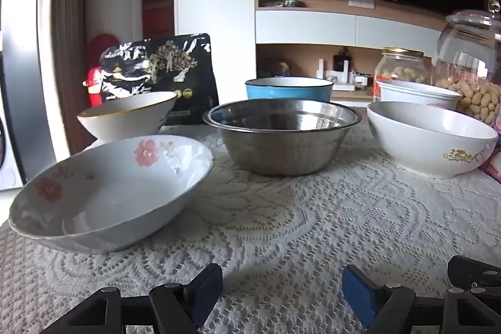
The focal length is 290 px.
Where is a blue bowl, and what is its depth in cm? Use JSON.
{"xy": [290, 89], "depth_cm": 37.6}
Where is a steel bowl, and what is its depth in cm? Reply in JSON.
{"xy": [282, 134], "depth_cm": 24.0}
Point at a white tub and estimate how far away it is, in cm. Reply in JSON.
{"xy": [418, 96], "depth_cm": 36.4}
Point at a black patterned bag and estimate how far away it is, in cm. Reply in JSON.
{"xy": [164, 66], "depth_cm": 44.0}
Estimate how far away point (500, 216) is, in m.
0.223
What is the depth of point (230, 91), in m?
1.579
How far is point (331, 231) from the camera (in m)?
0.210
